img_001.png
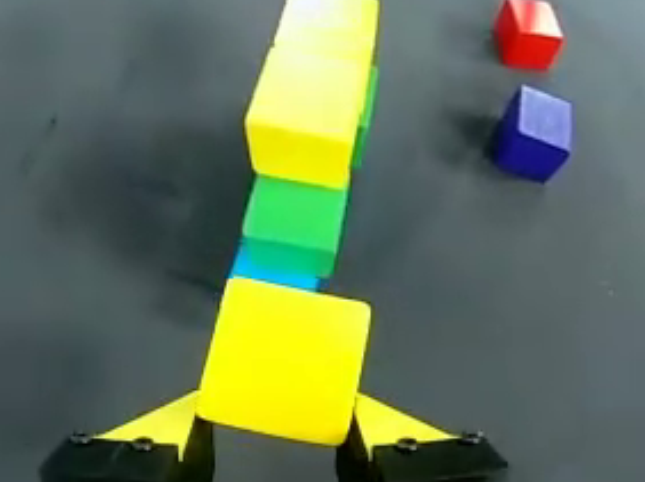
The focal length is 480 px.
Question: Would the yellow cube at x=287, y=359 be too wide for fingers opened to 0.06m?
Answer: no

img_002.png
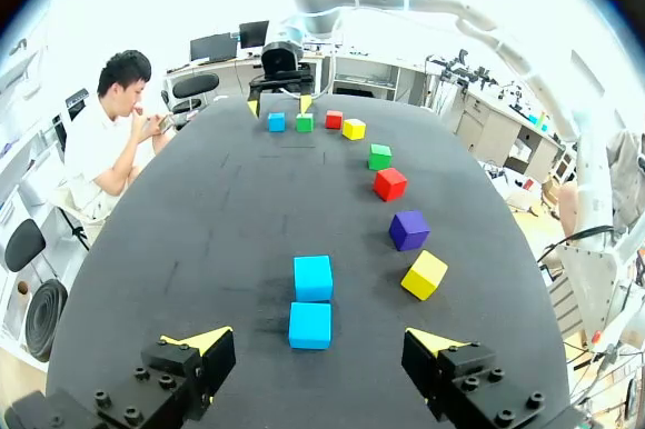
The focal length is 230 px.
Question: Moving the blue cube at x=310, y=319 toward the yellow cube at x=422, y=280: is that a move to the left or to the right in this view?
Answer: right

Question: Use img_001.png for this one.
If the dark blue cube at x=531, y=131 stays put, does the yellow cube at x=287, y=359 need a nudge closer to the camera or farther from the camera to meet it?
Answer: farther

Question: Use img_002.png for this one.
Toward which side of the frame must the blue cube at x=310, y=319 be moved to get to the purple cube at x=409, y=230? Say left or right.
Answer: right

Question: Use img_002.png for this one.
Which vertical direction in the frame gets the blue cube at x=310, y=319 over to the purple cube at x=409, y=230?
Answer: up

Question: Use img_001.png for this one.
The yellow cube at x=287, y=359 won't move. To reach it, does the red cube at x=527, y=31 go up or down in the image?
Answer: down

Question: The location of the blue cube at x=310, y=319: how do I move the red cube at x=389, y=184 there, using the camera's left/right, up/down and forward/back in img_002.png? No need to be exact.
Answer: left 0.10m, down 0.13m, back 0.11m

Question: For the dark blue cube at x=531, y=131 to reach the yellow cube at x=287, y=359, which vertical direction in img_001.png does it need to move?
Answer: down

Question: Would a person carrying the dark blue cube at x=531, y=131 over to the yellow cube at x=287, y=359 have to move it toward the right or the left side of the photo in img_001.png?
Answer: left

